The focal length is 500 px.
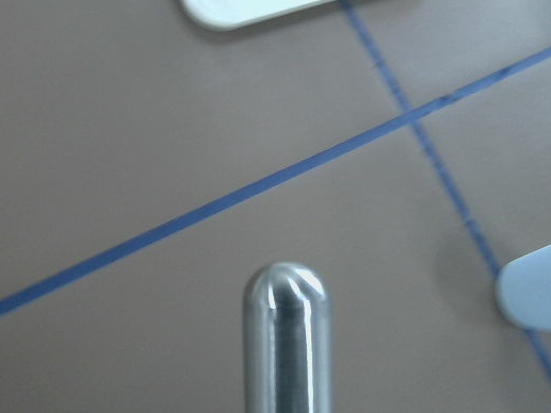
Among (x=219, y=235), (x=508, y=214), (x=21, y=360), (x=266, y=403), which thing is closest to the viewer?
(x=266, y=403)

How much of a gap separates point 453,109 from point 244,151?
0.20 metres

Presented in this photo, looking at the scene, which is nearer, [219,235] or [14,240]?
[14,240]

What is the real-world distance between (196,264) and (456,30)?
0.33 metres

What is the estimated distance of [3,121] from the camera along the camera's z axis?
1.123 ft

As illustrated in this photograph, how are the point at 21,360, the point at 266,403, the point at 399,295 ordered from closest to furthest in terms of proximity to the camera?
the point at 266,403
the point at 21,360
the point at 399,295

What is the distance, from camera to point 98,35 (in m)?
0.38

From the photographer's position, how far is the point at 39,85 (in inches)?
13.99

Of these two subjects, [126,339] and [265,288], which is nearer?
[265,288]

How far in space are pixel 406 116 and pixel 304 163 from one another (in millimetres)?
108

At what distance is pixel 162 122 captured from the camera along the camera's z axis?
0.38 m

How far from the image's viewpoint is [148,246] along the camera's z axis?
351 mm

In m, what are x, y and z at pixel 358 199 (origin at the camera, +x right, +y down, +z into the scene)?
(0.067, -0.006, 0.405)

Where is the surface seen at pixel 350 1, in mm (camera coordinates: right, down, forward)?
(68, -187, 449)

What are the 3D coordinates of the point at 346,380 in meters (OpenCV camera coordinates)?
(0.052, 0.127, 0.369)

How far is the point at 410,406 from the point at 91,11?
0.39m

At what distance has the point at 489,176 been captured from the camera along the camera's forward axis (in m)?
0.45

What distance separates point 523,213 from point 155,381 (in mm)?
339

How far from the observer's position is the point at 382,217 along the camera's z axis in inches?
16.04

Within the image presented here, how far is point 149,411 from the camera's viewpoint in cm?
32.7

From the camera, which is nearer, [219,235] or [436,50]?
[219,235]

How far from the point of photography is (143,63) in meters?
0.38

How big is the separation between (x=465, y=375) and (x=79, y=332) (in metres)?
0.29
